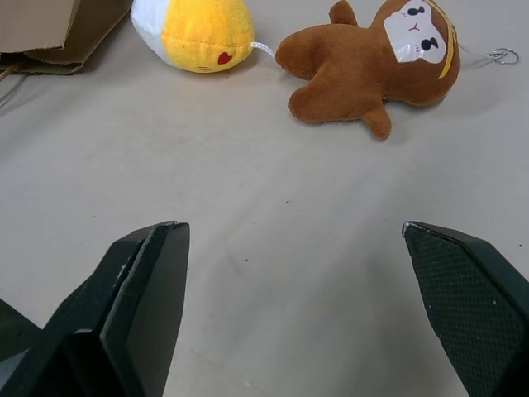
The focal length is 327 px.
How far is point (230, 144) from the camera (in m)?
0.20
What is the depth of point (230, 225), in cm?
17.0
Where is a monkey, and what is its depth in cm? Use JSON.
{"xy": [373, 62], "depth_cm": 18.8}
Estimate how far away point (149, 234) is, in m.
0.08
